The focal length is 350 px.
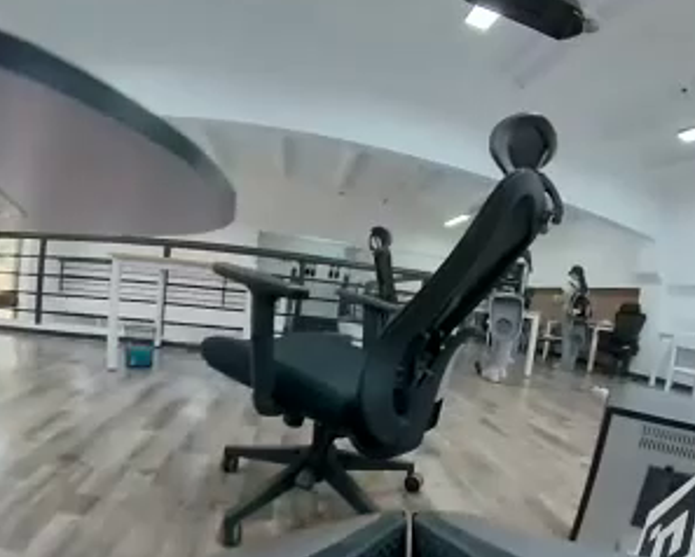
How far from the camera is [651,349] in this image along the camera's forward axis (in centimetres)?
380.7

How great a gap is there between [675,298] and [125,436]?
577.3cm

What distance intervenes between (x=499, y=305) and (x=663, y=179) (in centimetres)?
356.0

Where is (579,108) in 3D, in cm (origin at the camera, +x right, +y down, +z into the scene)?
(268.7, -217.4, 363.7)

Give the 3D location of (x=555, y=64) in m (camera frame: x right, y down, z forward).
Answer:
(1.972, -2.240, 3.002)

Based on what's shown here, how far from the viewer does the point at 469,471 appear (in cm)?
114.1

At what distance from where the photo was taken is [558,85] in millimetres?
3421

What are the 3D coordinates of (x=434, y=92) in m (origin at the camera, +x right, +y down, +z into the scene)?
(0.823, -1.919, 3.422)

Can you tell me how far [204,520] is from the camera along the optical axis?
760 mm

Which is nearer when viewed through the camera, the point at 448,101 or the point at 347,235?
the point at 448,101

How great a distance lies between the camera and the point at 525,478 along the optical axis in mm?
1081

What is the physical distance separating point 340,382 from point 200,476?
648 millimetres

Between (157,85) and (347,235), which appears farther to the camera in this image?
(347,235)

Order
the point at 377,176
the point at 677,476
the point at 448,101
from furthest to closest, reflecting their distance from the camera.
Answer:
the point at 377,176, the point at 448,101, the point at 677,476

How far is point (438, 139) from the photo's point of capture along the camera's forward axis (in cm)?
341.7

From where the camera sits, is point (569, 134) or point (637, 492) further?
point (569, 134)

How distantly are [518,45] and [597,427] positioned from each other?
3595 mm

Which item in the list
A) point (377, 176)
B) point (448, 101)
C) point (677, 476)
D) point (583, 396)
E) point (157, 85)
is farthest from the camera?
point (377, 176)

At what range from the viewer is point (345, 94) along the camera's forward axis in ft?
10.748

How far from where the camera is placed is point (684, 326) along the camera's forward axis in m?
3.375

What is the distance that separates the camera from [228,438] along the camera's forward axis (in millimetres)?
1291

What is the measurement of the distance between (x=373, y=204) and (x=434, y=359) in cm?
441.3

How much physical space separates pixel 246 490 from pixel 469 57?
4.280 m
